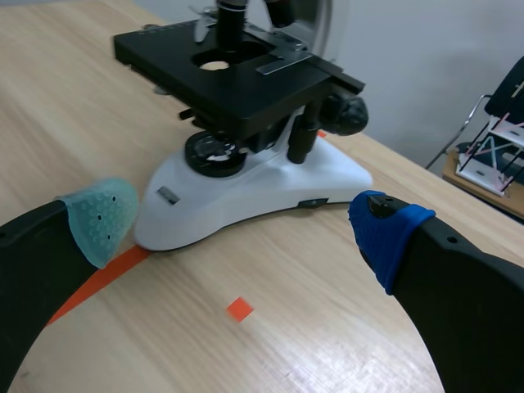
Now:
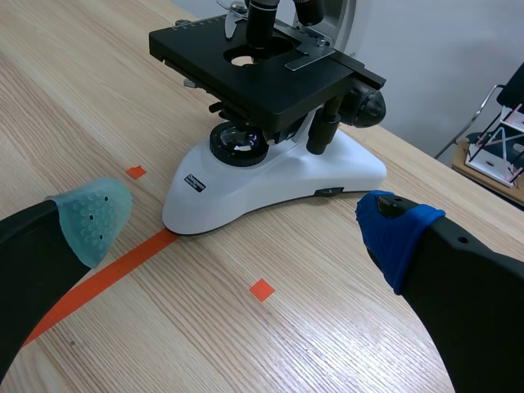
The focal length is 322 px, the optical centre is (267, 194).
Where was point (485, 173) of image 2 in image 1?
[475, 182]
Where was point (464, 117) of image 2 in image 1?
[453, 127]
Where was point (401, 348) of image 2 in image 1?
[390, 370]
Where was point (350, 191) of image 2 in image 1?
[335, 202]
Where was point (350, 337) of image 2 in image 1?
[336, 359]
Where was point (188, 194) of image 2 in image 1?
[162, 207]
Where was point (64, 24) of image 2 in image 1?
[42, 35]
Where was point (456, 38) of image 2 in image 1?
[442, 50]
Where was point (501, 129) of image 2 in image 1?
[490, 138]
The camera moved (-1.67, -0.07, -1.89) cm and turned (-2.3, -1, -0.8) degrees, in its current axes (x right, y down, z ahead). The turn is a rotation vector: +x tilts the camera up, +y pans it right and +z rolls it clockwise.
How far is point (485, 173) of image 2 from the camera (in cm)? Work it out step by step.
Match in image 1: (475, 182)
Lens distortion: small
Without the rotation = (475, 182) rotated by (2.3, 1, 0.8) degrees = (484, 172)
Disparity in x = 484 - 485 = -1 px, too small to triangulate
Depth by eye ≈ 106.0 cm
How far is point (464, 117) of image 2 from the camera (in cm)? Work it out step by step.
Match in image 1: (453, 127)
Lens distortion: small
Without the rotation = (453, 127) rotated by (2.3, 1, 0.8) degrees = (463, 115)
Disparity in y = 115 - 117 = -2 px, too small to triangulate
Depth by eye ≈ 133.3 cm
